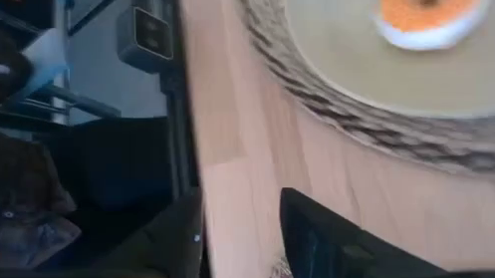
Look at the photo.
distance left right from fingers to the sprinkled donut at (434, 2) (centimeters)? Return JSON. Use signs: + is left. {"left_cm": -10.1}
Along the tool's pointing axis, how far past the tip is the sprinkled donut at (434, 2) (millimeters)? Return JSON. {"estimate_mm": 85}
